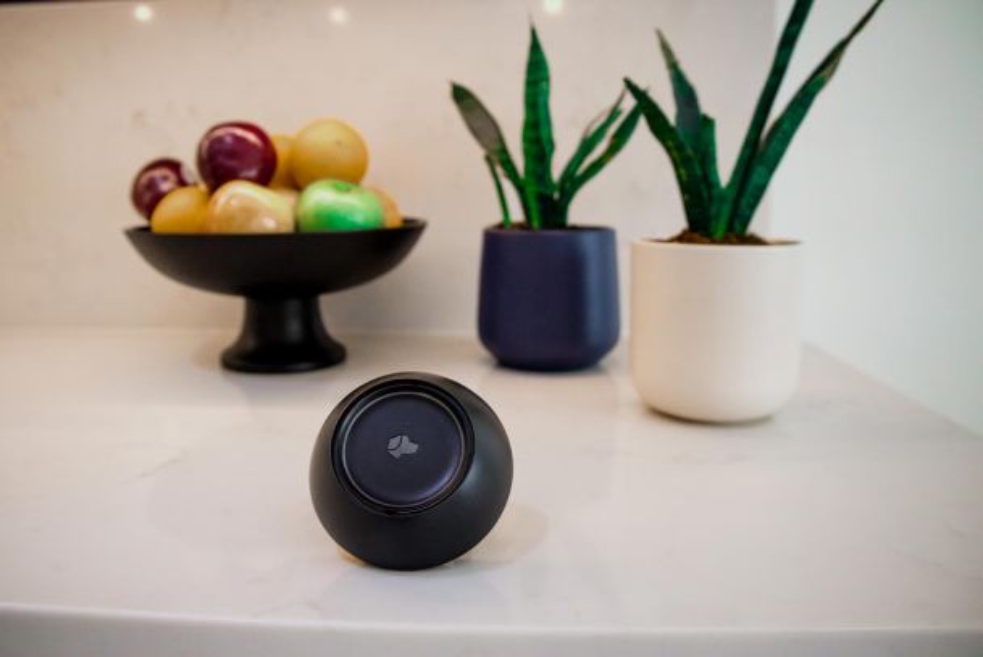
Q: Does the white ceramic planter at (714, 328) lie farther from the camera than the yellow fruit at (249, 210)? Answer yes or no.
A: no
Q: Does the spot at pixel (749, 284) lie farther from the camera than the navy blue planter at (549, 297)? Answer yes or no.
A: no
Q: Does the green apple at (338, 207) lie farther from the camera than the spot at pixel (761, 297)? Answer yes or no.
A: yes
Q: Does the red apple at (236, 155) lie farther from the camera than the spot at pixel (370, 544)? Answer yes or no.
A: yes
